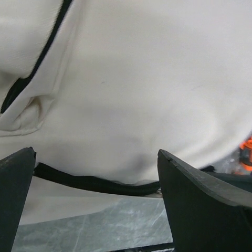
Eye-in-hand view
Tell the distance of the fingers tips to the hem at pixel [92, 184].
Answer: 0.042 metres
